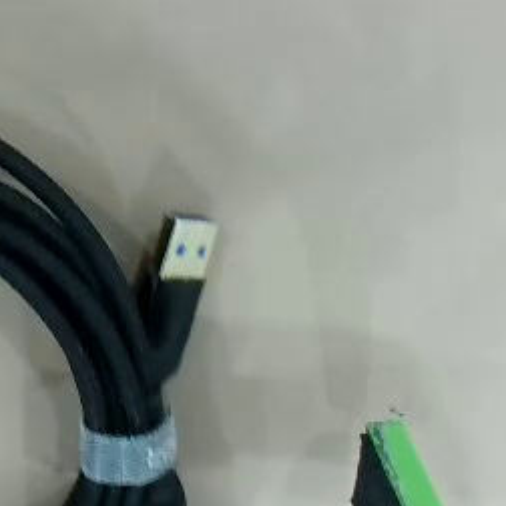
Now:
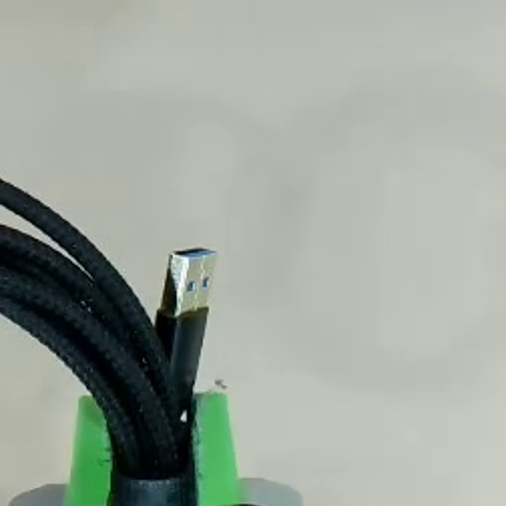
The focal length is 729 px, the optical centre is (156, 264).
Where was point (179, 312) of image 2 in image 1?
moved
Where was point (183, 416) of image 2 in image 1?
on the gripper
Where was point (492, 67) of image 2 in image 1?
out of view
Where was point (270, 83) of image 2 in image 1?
hidden
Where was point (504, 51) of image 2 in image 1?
out of view
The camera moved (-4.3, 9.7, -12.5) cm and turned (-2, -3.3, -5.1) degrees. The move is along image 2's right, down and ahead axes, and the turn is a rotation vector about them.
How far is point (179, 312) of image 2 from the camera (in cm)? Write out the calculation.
Match in image 1: it moved, so can't triangulate
Depth by eye ~ 14.2 cm
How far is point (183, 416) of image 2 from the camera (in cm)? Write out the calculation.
Match in image 1: it moves with the camera, so can't triangulate
Depth by eye ~ 14.4 cm
